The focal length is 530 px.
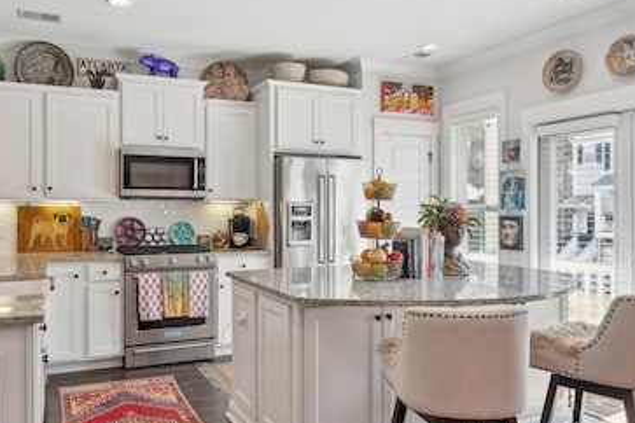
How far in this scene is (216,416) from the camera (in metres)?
3.24

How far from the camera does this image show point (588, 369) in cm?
232

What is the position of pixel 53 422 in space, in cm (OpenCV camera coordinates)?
(-161, 128, 307)

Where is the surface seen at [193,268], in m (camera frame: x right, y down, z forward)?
(-1.07, 0.48, 4.40)

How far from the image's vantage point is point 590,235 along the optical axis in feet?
13.9

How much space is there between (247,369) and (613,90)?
326 centimetres

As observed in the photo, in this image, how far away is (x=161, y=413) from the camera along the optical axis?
3.26 meters

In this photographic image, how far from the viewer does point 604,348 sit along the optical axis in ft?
7.47

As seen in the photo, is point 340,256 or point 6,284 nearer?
point 6,284

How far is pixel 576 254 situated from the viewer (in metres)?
4.35

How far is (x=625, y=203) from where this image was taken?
3.96 metres

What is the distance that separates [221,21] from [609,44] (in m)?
2.87

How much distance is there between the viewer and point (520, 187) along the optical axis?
187 inches

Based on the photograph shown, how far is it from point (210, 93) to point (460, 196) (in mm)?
2686

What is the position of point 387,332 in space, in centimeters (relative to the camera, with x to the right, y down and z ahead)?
(32, 58, 257)

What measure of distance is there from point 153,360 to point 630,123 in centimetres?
400

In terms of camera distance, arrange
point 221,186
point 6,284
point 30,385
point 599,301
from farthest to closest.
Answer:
point 221,186, point 599,301, point 6,284, point 30,385

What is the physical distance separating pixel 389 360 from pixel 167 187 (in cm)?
293

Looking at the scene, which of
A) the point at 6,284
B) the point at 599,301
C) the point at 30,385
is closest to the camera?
the point at 30,385

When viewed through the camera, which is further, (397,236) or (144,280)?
(144,280)

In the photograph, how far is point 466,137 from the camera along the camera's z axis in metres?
5.46

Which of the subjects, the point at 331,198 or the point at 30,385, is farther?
the point at 331,198

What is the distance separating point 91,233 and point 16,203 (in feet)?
2.19
